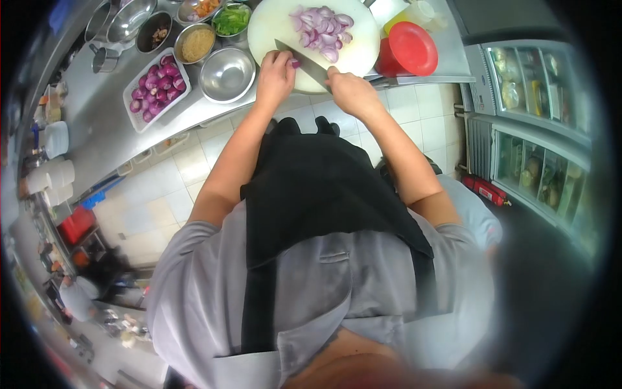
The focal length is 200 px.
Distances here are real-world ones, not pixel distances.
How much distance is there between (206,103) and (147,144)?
319mm

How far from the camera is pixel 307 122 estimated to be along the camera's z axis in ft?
4.40

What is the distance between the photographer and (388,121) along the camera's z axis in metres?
0.33

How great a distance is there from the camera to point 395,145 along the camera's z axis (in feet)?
1.09

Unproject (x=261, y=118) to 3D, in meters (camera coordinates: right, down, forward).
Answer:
(-0.090, -0.148, 0.415)

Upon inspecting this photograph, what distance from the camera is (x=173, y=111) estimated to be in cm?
56.6

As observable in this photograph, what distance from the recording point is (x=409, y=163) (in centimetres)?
33.6

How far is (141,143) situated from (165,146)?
0.63 m

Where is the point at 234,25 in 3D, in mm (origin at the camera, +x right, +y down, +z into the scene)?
(-193, -452, 402)

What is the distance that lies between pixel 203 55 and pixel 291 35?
0.26 metres

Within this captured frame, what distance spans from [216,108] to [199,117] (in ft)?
0.24

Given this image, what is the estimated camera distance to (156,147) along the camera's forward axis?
111.7cm

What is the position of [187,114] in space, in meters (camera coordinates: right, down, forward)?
(-0.402, -0.248, 0.575)

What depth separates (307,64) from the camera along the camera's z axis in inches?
16.30

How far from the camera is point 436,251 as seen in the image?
0.18m

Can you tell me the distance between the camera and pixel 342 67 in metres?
0.45

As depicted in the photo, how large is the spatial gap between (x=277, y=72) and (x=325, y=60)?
148 mm
